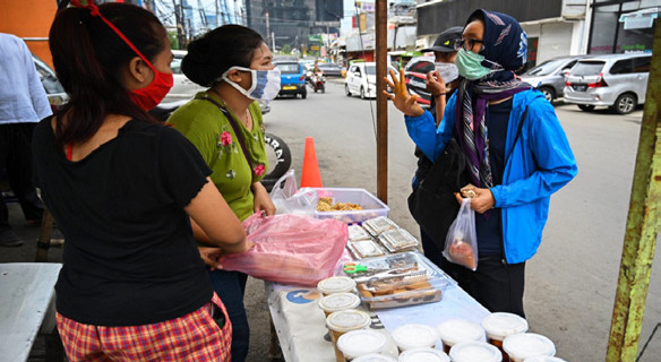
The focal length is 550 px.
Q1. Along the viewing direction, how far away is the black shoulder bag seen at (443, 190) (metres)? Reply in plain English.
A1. The range from the camera to the black shoulder bag seen at (443, 190) is 1.80 meters.

